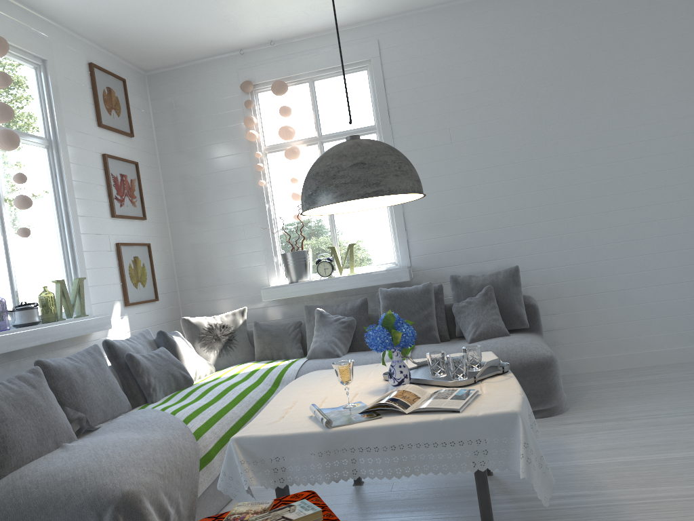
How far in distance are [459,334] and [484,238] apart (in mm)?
1051

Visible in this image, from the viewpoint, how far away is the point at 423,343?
5264 mm

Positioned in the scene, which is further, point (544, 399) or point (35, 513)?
point (544, 399)

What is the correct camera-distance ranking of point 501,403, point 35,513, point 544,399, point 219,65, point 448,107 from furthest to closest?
point 219,65, point 448,107, point 544,399, point 35,513, point 501,403

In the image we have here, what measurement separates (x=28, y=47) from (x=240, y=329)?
2964 millimetres

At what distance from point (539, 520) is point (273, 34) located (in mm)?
4953

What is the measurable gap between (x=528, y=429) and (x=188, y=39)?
16.5ft

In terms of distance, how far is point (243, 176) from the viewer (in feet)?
20.6

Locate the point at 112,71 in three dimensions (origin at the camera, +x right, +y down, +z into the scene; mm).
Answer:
(-2265, -1931, 5813)

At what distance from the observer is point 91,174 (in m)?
5.23

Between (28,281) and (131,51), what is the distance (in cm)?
263

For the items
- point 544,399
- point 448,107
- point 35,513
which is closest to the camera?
point 35,513

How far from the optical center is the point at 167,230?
6420 mm

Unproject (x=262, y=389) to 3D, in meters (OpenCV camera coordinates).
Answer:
(-0.66, 0.92, 4.68)

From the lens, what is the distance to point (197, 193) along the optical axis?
638cm

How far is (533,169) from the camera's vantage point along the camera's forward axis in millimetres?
5713

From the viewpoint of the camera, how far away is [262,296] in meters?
5.98

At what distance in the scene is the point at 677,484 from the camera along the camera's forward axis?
2987mm

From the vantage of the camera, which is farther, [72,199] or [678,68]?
[678,68]

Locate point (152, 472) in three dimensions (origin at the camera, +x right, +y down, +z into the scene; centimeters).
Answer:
(-96, 100, 298)

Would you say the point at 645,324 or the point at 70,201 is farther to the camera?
the point at 645,324

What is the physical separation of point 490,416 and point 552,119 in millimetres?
4267

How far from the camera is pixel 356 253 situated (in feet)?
20.2
